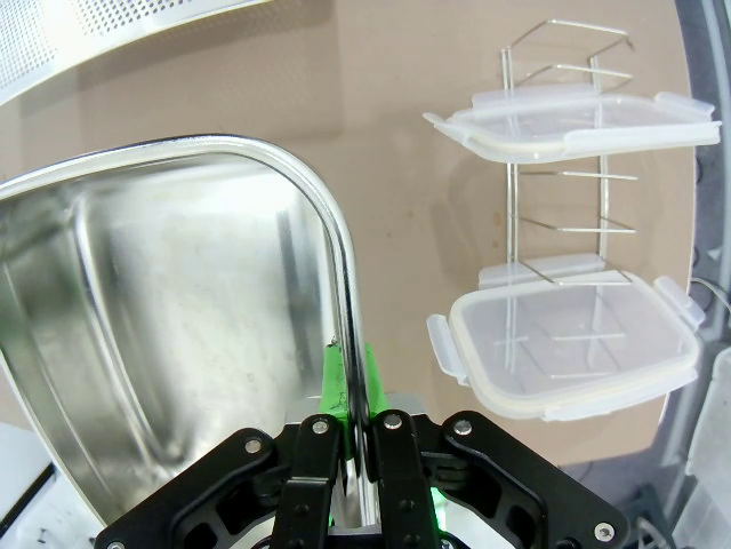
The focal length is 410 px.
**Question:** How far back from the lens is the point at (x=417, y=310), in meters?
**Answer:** It's roughly 0.389 m from the lens.

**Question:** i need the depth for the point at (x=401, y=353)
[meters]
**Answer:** 0.403 m from the camera.

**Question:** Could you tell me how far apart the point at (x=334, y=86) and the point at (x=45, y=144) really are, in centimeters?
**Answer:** Approximately 37.0 cm.

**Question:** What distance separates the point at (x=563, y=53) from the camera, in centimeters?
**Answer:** About 30.7 cm from the camera.

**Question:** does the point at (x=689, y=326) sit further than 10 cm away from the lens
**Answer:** yes

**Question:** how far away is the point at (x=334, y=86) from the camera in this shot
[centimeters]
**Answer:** It's about 34.1 cm away.

